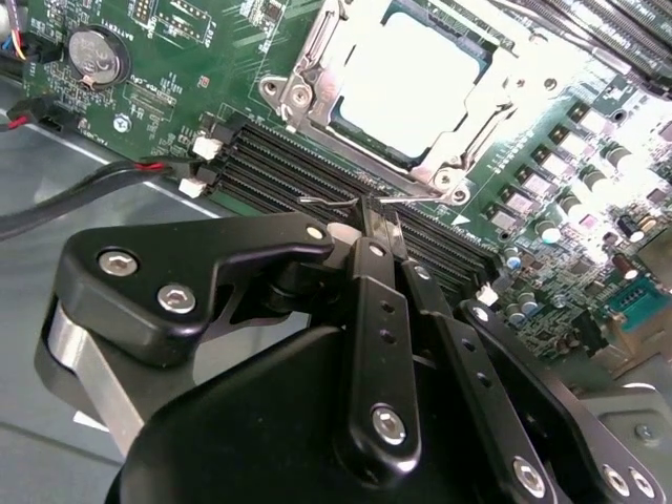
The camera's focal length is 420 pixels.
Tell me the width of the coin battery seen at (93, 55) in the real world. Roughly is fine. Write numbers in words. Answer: two centimetres
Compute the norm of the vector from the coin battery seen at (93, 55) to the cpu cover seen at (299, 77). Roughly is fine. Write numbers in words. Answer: eight centimetres
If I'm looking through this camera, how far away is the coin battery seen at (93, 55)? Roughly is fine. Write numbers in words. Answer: sixteen centimetres
